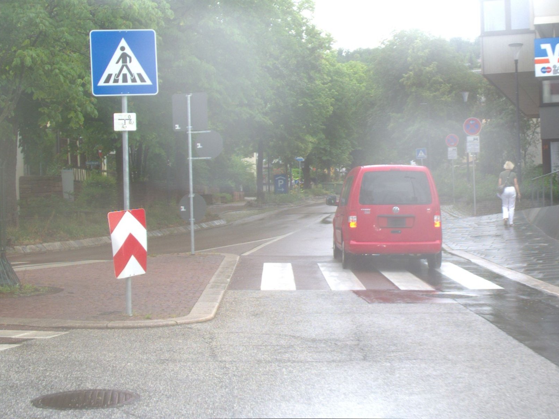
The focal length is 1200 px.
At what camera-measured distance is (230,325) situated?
13201 millimetres

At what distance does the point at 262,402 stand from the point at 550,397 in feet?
6.90

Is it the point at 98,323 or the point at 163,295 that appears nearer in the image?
the point at 98,323

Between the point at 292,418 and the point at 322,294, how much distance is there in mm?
8688

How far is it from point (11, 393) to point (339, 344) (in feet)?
12.5

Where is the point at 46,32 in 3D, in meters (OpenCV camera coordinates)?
(-2.99, -2.26, 15.42)

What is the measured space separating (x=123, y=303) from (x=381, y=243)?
6.01m

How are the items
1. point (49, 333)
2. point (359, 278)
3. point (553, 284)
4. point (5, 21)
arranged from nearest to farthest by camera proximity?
point (49, 333), point (5, 21), point (553, 284), point (359, 278)

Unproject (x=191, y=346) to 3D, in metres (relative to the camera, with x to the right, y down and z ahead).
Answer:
(-0.84, 1.30, 11.44)

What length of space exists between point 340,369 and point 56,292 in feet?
24.2

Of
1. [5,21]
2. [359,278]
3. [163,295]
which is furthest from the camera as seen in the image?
[359,278]

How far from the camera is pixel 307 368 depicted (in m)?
10.2

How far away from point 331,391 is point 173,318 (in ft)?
15.9

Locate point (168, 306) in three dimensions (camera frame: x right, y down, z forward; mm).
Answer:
(-1260, 1097, 13663)

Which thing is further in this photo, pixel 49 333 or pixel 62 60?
pixel 62 60

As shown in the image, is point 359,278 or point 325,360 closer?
point 325,360

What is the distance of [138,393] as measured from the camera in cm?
905

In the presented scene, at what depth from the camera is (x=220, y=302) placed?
599 inches

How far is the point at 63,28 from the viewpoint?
15479mm

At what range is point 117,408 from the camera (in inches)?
327

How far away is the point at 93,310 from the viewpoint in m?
13.6

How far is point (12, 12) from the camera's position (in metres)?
15.3

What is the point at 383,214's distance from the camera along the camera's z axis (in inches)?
785
